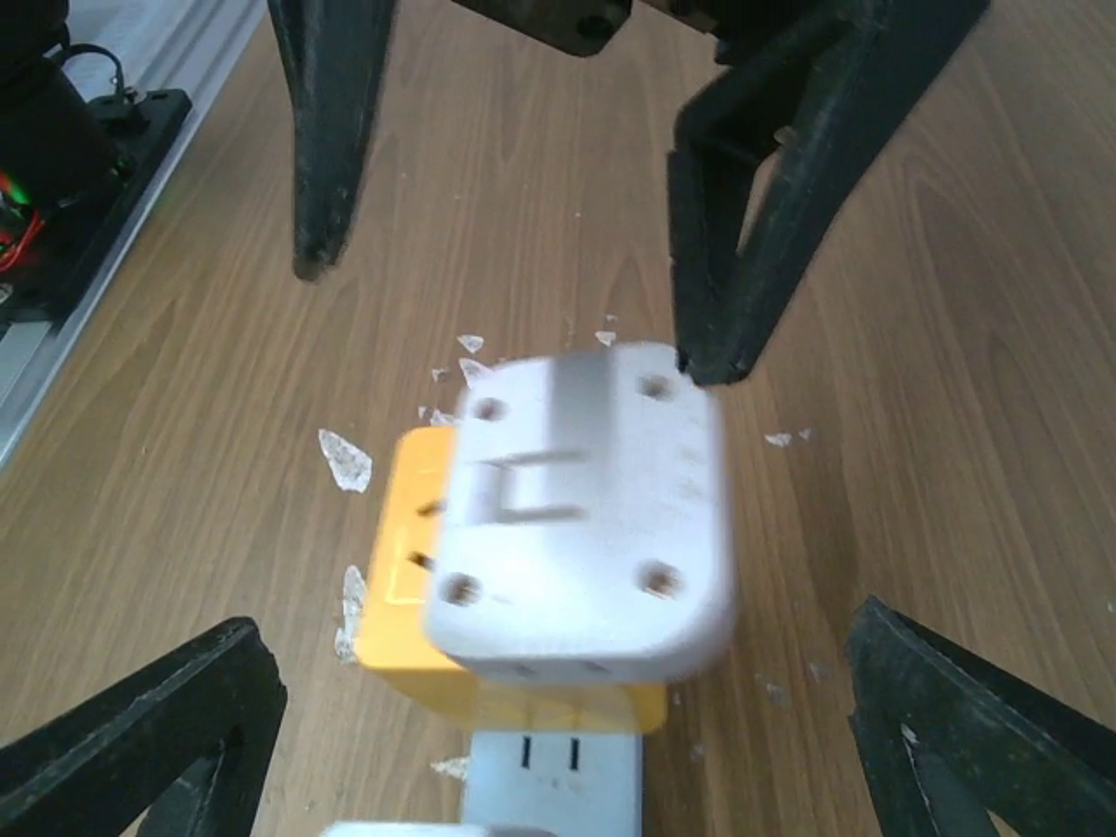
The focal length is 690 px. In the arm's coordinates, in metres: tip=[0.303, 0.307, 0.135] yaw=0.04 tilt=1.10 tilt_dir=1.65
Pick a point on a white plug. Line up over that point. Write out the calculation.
White plug: at (586, 571)
Where the gripper would land: (574, 694)
Error right in the image ~ 0.003 m
Error up in the image ~ 0.019 m
Image right, in the arm's axes = (cos(yaw), sin(yaw)) = (cos(0.04), sin(0.04)) = (0.999, 0.040)
Image up, in the arm's axes = (-sin(yaw), cos(yaw)) = (-0.040, 0.999)
Move = error right * image right + error up * image up = 0.003 * (0.999, 0.040) + 0.019 * (-0.040, 0.999) = (0.002, 0.019) m
Target = tip + move = (0.303, 0.307) + (0.002, 0.019) = (0.305, 0.326) m
Distance to move = sqrt(0.002**2 + 0.019**2) = 0.019 m
Lined up before moving (within 0.02 m)? 0.019 < 0.02, so yes
